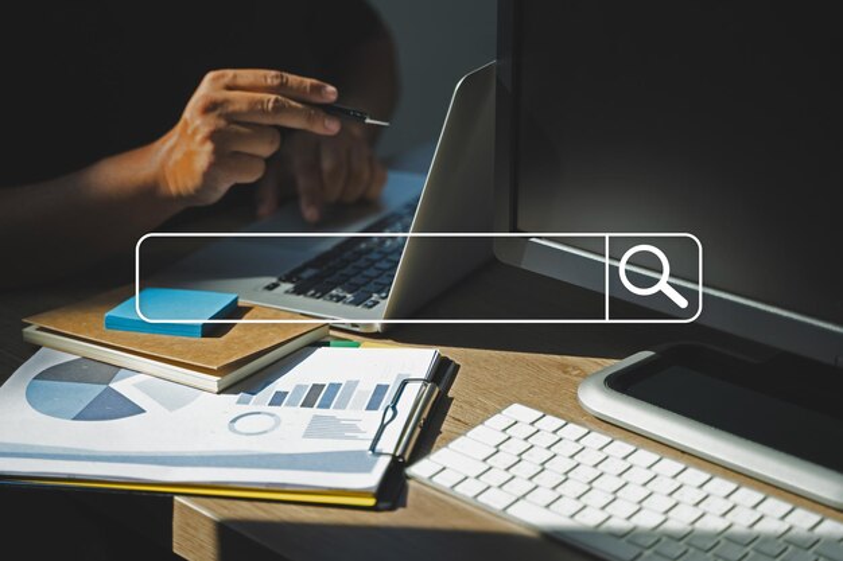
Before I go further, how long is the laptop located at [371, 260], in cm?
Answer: Approximately 27.1 cm.
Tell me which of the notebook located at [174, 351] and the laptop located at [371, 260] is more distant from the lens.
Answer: The laptop.
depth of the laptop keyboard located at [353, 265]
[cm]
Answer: Approximately 113.3 cm.
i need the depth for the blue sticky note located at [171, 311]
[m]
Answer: Approximately 1.012 m.
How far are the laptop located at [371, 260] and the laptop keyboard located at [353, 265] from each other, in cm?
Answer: Approximately 1.7 cm.
